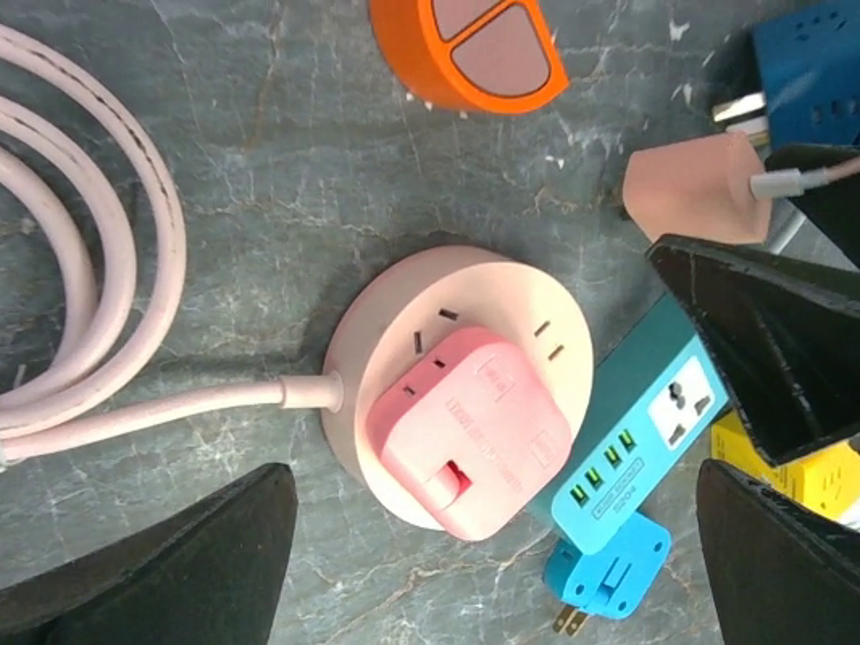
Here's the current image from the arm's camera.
Operator: Slicing the image top to bottom at a point between the blue adapter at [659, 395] and the pink plug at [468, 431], would the pink plug be in the right or left half?
Robot: left
Operator: If the arm swaps the places of the blue adapter and the socket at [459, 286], which way does the blue adapter travel in the image, left or right?
Robot: left
Operator: Compared with the pink plug, does the socket have more room between it and the photo's bottom edge?
Robot: yes
Operator: Suppose you tipped the photo onto its side so its top edge faced right. Which of the socket or the pink plug would sit nearer the right edge?
Robot: the socket
